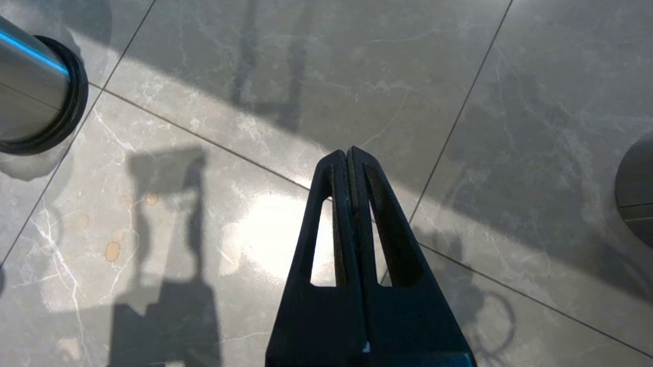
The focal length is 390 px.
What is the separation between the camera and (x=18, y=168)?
676 millimetres

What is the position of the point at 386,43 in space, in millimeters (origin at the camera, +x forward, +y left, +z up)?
(674, -103, 241)

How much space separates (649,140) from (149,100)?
81.6 centimetres

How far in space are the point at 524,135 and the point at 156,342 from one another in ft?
2.241

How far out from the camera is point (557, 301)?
1.978 feet

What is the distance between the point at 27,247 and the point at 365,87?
0.642 m

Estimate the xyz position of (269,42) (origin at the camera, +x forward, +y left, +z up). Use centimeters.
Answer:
(68.5, 10.1, 24.9)

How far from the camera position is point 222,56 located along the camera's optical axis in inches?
26.96

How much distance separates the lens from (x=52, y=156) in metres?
0.676

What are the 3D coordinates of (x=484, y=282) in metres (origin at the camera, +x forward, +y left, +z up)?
(0.611, -0.243, -0.153)

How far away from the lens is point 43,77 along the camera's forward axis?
610 mm

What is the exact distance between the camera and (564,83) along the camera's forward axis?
2.127ft

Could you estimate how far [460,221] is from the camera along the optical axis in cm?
62.5

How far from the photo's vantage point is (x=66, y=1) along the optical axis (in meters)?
0.710

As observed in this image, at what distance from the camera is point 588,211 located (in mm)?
620

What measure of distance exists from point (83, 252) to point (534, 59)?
2.709ft

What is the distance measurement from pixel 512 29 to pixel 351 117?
0.312 meters

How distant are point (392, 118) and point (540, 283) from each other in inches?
13.53
